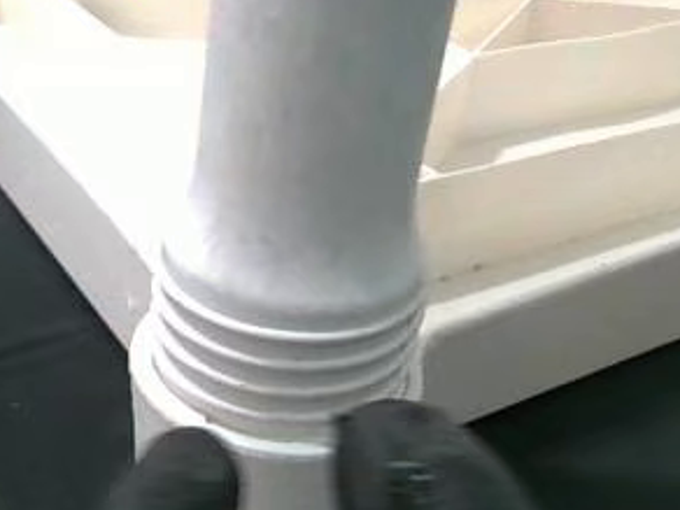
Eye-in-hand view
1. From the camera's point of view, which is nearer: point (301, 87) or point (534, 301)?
point (301, 87)
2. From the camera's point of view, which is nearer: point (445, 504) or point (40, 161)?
point (445, 504)
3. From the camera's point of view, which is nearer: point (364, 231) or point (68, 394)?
point (364, 231)
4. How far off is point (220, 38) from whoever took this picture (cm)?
13 cm
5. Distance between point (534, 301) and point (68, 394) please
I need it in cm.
11 cm
